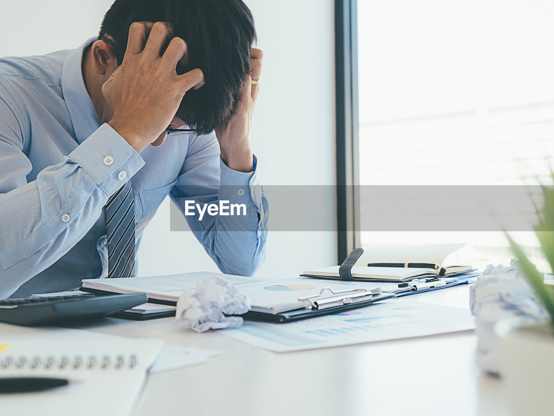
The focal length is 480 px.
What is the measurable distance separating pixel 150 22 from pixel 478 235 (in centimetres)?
188

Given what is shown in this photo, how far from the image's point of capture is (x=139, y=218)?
129cm

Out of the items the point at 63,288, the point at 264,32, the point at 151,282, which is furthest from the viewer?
the point at 264,32

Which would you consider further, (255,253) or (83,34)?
(83,34)

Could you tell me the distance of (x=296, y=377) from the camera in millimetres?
380

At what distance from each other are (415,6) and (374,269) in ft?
6.22

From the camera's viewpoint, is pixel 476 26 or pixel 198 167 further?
pixel 476 26

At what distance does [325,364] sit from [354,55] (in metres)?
2.36

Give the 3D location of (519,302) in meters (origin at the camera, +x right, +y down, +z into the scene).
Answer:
(0.15, 0.06, 0.30)

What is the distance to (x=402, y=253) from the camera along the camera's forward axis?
115 centimetres

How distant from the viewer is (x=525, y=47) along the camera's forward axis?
2.14m

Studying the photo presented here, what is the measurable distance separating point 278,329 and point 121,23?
28.7 inches

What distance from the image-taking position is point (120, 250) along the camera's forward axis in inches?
41.7

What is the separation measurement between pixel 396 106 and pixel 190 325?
2.24 meters

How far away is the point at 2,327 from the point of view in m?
0.54

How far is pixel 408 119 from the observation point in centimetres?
252

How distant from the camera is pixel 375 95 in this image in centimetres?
259

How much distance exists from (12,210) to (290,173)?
65.2 inches

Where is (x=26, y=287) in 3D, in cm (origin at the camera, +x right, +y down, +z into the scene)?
(-54, 17, 101)

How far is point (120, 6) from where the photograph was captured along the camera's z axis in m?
0.96

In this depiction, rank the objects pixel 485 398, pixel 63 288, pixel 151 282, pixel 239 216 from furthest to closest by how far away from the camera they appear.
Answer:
pixel 239 216 → pixel 63 288 → pixel 151 282 → pixel 485 398

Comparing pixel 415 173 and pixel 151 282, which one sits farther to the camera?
pixel 415 173

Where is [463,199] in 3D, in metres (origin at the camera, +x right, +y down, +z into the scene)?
(0.90, -0.04, 2.35)
